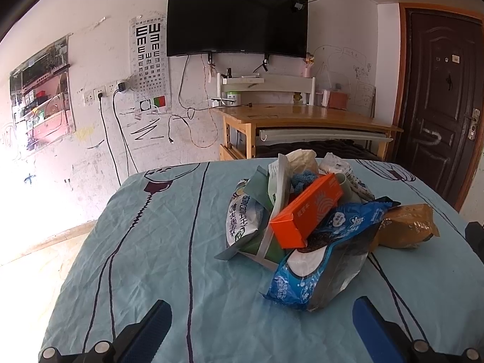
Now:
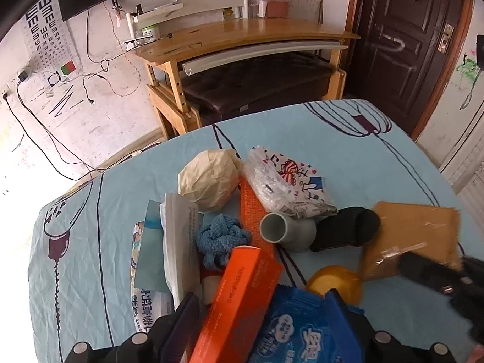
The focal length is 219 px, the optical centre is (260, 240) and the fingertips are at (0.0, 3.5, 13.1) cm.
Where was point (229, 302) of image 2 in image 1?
[315, 187]
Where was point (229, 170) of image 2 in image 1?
[312, 161]
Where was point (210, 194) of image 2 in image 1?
[299, 170]
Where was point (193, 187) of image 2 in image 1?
[290, 163]
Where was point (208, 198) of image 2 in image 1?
[297, 172]
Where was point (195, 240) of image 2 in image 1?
[290, 179]
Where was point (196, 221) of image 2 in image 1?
[291, 175]
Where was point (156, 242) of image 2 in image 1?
[263, 179]
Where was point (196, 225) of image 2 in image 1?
[291, 176]
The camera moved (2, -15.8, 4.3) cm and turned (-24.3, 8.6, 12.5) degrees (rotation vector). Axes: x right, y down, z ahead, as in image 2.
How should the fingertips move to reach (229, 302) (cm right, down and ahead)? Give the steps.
Same point in image 1: (315, 187)
Lens distortion: small
With the camera's turn undone = (315, 187) rotated by (24.3, -8.6, -12.5) degrees = (263, 63)
Disparity in y = 63 - 302 = -239 px
Pixels from centre = 63 - 240 = -177 px
Depth = (focal length * move down - pixels from centre * move ahead) / disparity = (219 * (-15.8) - (-177) * 4.3) / (-239) = (-3460.2 - (-761.1)) / (-239) = -2699.1 / (-239) = 11.3 cm
Right of the camera = (x - centre x) * depth / focal length = (229 - 260) * 11.3 / 219 = -1.6 cm
Down from the camera = (y - centre y) * depth / focal length = (302 - 240) * 11.3 / 219 = 3.2 cm
Offset = (right, down, depth) - fingertips = (-1.6, 3.2, 11.3) - (0.0, 3.5, 13.1) = (-1.6, -0.3, -1.8) cm
Would closing now pinch that exact spot? yes
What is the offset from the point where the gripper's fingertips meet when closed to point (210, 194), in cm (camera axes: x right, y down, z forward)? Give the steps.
Same point in image 1: (299, 170)
Lens distortion: small
With the camera's turn undone = (299, 170) rotated by (24.3, -8.6, -12.5) degrees = (239, 39)
Disparity in y = 39 - 194 = -155 px
Pixels from centre = 39 - 240 = -201 px
Depth = (focal length * move down - pixels from centre * move ahead) / disparity = (219 * (-15.8) - (-201) * 4.3) / (-155) = (-3460.2 - (-864.3)) / (-155) = -2595.9 / (-155) = 16.7 cm
Right of the camera = (x - centre x) * depth / focal length = (210 - 260) * 16.7 / 219 = -3.8 cm
Down from the camera = (y - centre y) * depth / focal length = (194 - 240) * 16.7 / 219 = -3.5 cm
Offset = (right, down, depth) - fingertips = (-3.8, -3.5, 16.7) - (0.0, 3.5, 13.1) = (-3.8, -7.0, 3.6) cm
Would closing now pinch that exact spot? no
